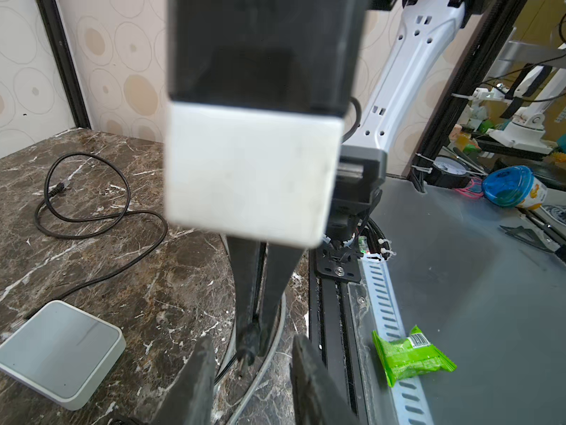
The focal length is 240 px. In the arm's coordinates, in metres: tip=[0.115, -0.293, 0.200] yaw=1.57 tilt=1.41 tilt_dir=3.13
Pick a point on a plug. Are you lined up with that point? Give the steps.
Plug: at (248, 345)
Where the gripper would land if lowered straight down: (249, 362)
Offset right in the image ≈ 0.000 m
Offset up in the image ≈ 0.007 m
Image right, in the arm's axes = (cos(yaw), sin(yaw)) = (cos(1.57), sin(1.57)) = (0.001, 1.000)
Image up, in the arm's axes = (-sin(yaw), cos(yaw)) = (-1.000, 0.001)
Move = offset right × image right + offset up × image up = 0.000 × (0.001, 1.000) + 0.007 × (-1.000, 0.001) = (-0.007, 0.000) m
Target = tip + move = (0.115, -0.293) + (-0.007, 0.000) = (0.108, -0.293) m
Length of the move = √((-0.007)² + 0.000²) = 0.007 m
Lined up (within 0.02 m)? 0.007 < 0.02, so yes
